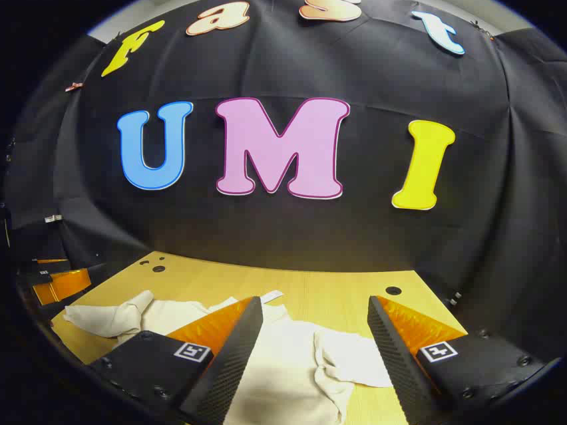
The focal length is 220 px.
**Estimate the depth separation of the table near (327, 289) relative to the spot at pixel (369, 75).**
Around 18.9 centimetres.

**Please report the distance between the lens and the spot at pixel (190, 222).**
Around 72.2 centimetres.

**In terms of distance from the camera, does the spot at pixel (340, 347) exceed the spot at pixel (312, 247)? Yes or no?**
No.

